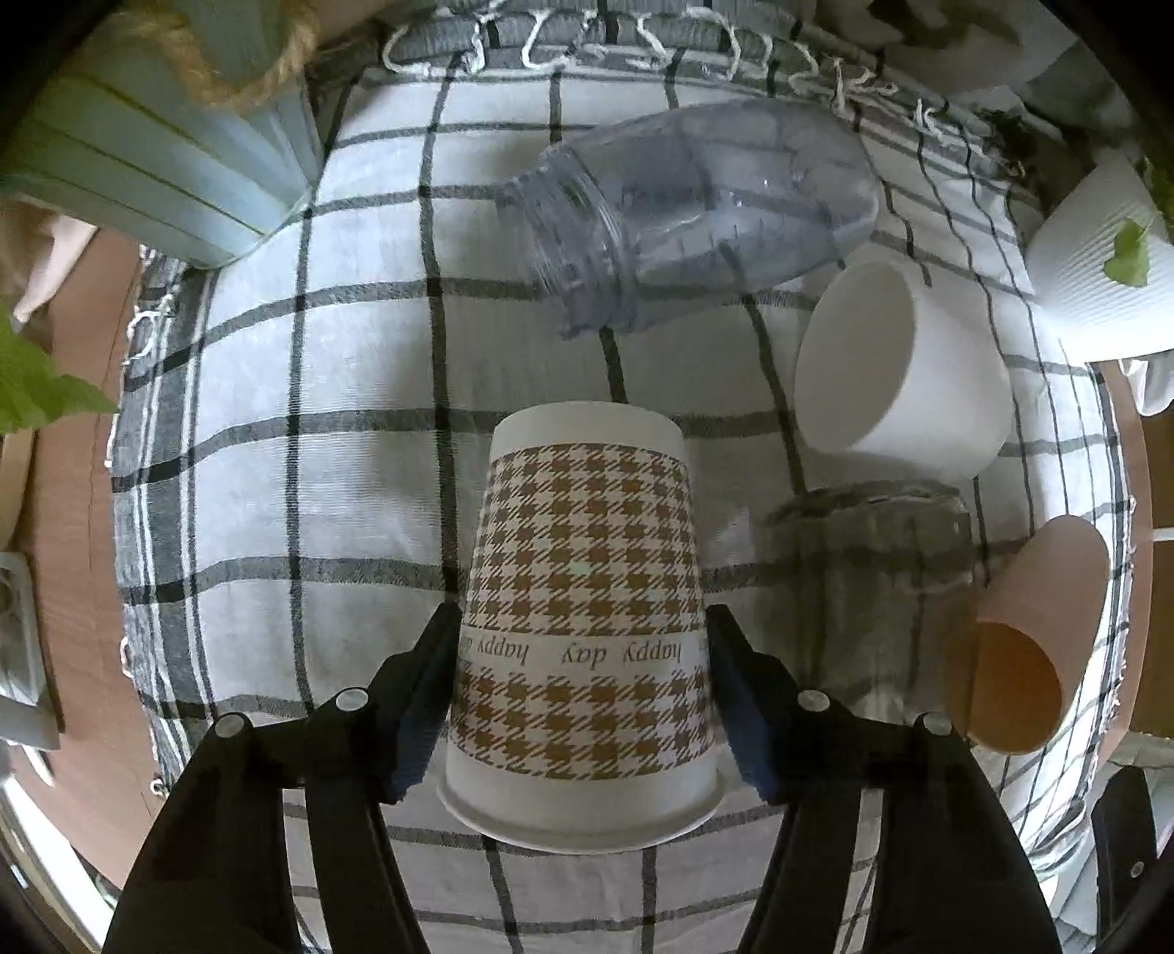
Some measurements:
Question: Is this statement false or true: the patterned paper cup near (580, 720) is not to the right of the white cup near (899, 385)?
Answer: true

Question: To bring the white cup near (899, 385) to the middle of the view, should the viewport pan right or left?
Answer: right

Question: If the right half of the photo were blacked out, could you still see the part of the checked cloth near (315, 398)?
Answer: yes

